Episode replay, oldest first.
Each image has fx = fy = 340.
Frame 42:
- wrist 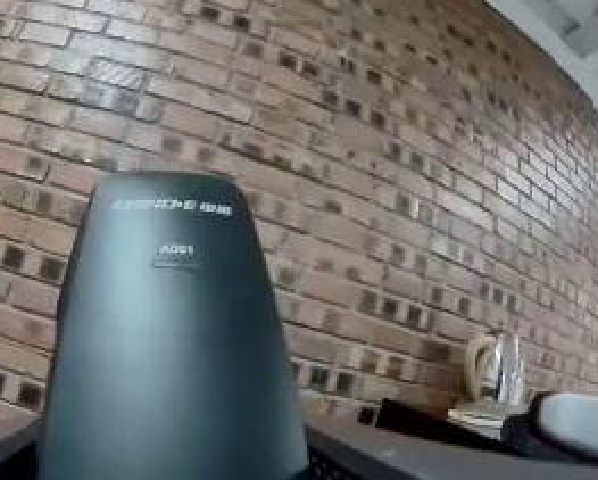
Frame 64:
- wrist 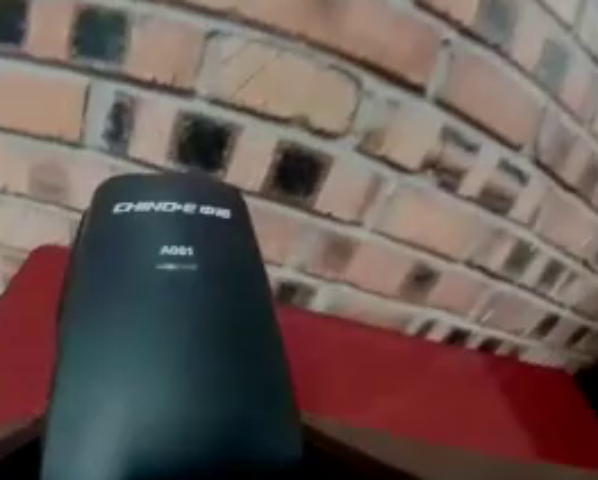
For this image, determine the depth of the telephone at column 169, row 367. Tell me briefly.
Somewhere near 3.4 inches.
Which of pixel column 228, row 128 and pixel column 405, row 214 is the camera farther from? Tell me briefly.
pixel column 405, row 214
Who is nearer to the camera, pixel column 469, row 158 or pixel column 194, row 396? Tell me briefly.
Closer: pixel column 194, row 396
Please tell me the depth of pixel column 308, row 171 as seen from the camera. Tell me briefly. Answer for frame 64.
I'd estimate 9.0 inches.
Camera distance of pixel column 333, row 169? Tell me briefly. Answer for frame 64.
Pixel column 333, row 169 sits about 9.2 inches away.
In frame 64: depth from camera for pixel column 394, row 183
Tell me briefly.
About 9.8 inches.
